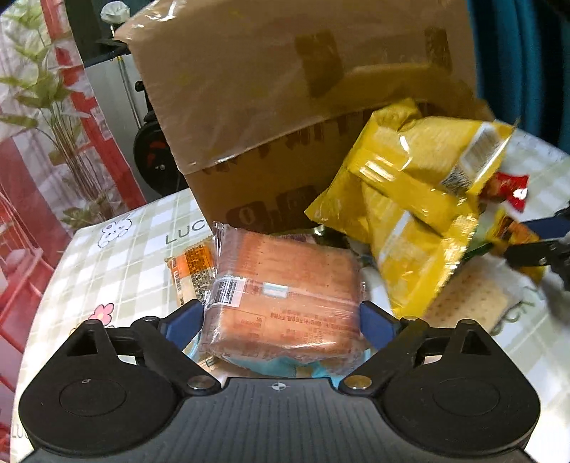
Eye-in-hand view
orange bar wrapper position in the image: (189,274)
cardboard box visible: true
